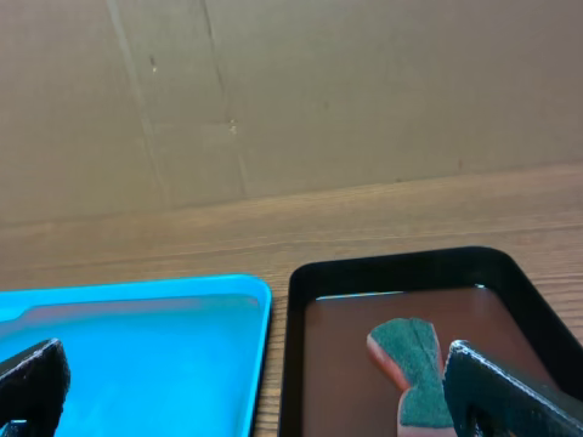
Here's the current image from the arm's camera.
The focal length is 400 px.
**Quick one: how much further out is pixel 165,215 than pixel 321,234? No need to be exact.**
139 millimetres behind.

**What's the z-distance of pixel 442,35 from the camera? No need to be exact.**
Looks like 523 millimetres.

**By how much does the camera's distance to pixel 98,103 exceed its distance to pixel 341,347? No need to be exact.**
That's about 271 millimetres.

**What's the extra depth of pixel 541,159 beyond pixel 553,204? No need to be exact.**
I'd say 93 millimetres.

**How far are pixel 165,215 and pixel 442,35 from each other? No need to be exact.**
Best guess: 482 millimetres.

